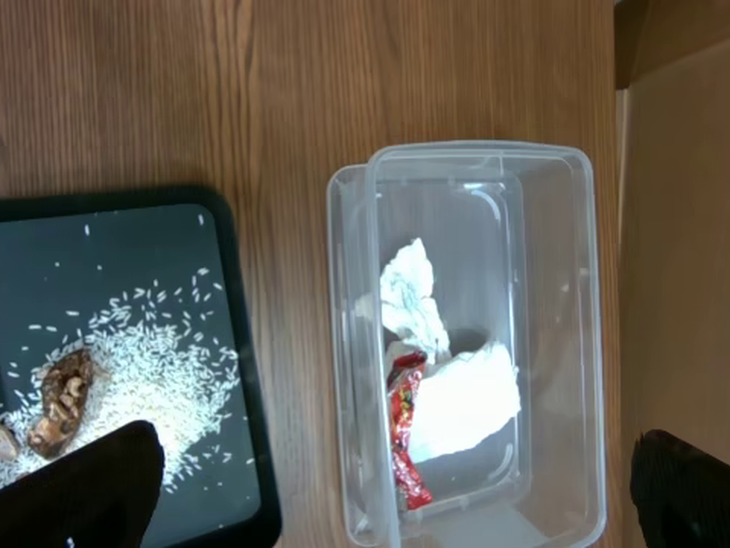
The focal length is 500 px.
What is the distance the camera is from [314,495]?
16.33 inches

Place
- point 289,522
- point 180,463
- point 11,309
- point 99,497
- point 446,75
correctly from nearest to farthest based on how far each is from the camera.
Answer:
point 99,497 < point 11,309 < point 180,463 < point 289,522 < point 446,75

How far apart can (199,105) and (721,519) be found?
1.279 ft

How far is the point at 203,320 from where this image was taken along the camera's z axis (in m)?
0.38

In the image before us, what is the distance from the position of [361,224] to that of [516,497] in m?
0.32

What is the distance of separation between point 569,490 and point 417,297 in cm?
21.5

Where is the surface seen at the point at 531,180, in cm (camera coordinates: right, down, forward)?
(15.3, -8.6, 44.4)

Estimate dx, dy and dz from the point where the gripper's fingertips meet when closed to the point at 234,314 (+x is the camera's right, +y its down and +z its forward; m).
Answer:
(-0.105, -0.003, 0.292)

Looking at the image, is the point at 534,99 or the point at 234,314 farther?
the point at 534,99

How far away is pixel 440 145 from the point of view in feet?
1.08

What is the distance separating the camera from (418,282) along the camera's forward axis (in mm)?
422

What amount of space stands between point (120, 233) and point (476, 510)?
38.5cm

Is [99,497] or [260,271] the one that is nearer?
[99,497]

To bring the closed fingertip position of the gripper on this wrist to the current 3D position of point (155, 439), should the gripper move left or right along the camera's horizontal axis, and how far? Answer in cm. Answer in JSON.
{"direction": "left", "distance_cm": 4.6}

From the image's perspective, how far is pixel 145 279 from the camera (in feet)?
1.20

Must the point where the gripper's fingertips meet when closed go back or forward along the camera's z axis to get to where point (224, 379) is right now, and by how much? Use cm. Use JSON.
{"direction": "forward", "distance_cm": 29.0}

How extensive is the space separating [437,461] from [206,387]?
21.7 cm

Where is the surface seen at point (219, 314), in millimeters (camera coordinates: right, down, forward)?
(-109, 31, 383)

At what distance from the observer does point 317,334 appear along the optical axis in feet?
1.35

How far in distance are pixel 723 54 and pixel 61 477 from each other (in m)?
0.58

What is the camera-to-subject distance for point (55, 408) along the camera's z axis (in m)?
0.33

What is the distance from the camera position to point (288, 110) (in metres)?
0.40

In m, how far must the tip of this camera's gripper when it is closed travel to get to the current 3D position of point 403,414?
0.31

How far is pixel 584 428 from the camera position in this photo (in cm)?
40.0

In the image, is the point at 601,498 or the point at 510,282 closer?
the point at 601,498

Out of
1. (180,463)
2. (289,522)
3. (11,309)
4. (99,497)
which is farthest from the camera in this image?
(289,522)

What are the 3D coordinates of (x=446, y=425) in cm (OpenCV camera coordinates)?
(7.0, 12.9, 41.6)
